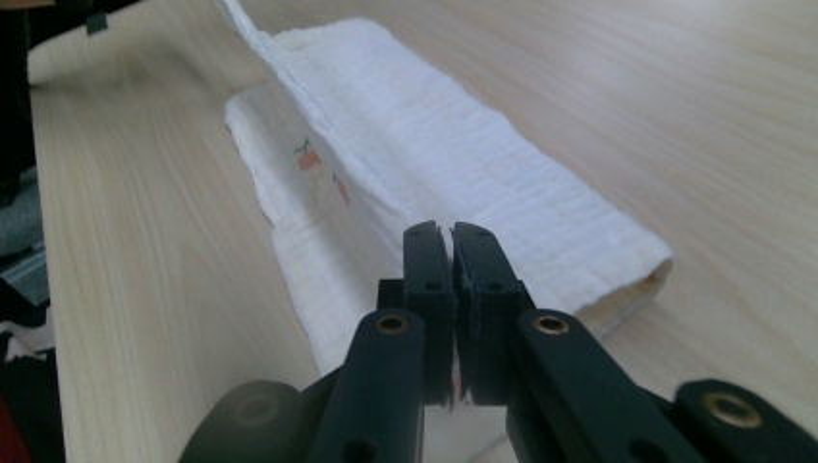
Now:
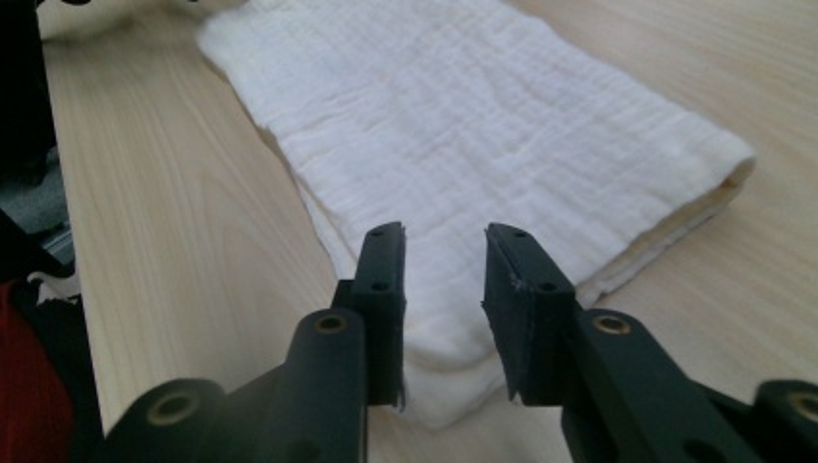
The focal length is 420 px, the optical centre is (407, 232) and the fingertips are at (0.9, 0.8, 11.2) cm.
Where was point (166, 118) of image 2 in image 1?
[151, 187]
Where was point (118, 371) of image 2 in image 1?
[90, 449]
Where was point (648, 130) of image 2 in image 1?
[591, 220]
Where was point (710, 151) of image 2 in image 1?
[641, 246]
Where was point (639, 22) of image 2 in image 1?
[587, 122]
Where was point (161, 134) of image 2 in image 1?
[145, 202]
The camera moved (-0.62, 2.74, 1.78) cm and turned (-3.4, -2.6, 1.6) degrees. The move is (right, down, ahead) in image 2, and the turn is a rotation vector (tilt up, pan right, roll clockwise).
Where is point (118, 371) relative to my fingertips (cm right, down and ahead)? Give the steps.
In image 1: (90, 449)
Lens distortion: small
With the camera's turn undone = (90, 449) rotated by (3.4, 2.6, -1.6) degrees = (133, 420)
Parallax in y = 420 - 371 = 49 px
Pixels from centre = 420 - 232 = 188 px
Depth = (focal length * move down - pixels from centre * move ahead) / parallax = (420 * 2.74 - 188 * 1.78) / 49 = (1150.8 - 334.64) / 49 = 816.16 / 49 = 16.7 cm
Right of the camera = (x - centre x) * depth / focal length = (118 - 407) * 16.7 / 420 = -11.5 cm
Down from the camera = (y - centre y) * depth / focal length = (371 - 232) * 16.7 / 420 = 5.5 cm
From the fingertips = (right, down, depth) - fingertips = (-11.5, 5.5, 16.7) - (0.9, 0.8, 11.2) = (-12.4, 4.7, 5.5) cm
If I closed now, would that point be between the fingertips? no
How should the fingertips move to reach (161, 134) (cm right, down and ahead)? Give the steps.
In image 1: (145, 202)
Lens distortion: small
With the camera's turn undone = (145, 202) rotated by (3.4, 2.6, -1.6) degrees = (168, 185)
Parallax in y = 185 - 134 = 51 px
Pixels from centre = 185 - 232 = -47 px
Depth = (focal length * move down - pixels from centre * move ahead) / parallax = (420 * 2.74 - (-47) * 1.78) / 51 = (1150.8 - (-83.66)) / 51 = 1234.46 / 51 = 24.2 cm
Right of the camera ~ -14.4 cm
Down from the camera ~ -5.7 cm
From the fingertips = (right, down, depth) - fingertips = (-14.4, -5.7, 24.2) - (0.9, 0.8, 11.2) = (-15.3, -6.5, 13.0) cm
If I closed now, would that point be between the fingertips? no
